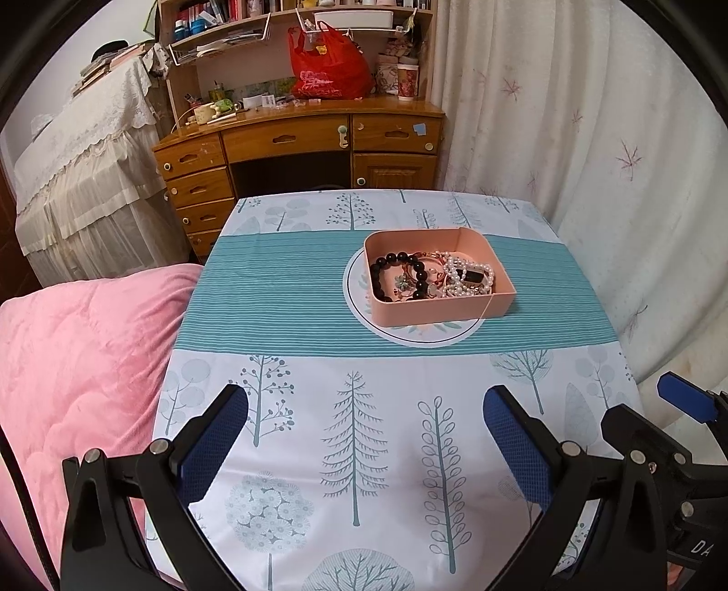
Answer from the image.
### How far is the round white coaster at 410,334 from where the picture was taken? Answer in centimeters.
Roughly 33 centimeters from the viewpoint.

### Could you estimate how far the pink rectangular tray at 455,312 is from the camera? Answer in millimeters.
That's 322 millimeters.

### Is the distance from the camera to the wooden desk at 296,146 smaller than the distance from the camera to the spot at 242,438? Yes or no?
No

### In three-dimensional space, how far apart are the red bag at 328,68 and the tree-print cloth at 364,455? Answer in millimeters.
About 1157 millimeters, straight-line.

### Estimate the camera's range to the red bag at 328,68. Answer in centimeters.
About 75 centimeters from the camera.

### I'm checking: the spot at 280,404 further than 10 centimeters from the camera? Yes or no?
Yes

